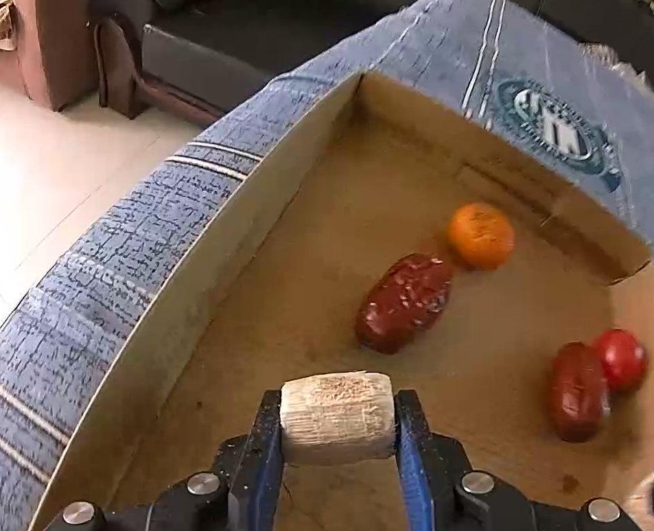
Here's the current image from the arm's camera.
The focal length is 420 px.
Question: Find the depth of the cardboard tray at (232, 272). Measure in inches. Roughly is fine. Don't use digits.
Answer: six inches

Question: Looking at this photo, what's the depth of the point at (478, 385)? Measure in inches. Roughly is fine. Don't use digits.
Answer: six inches

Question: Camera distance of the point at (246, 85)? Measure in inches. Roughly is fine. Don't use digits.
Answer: thirty-seven inches

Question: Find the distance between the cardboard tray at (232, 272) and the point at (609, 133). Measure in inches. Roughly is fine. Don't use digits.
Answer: sixteen inches

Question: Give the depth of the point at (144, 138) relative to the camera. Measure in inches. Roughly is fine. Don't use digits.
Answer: forty-eight inches

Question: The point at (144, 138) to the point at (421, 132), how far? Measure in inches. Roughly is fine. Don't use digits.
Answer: forty-eight inches

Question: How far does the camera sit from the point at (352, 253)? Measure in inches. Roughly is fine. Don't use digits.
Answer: seven inches

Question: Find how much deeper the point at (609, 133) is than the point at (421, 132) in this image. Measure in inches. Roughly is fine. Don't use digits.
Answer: six inches

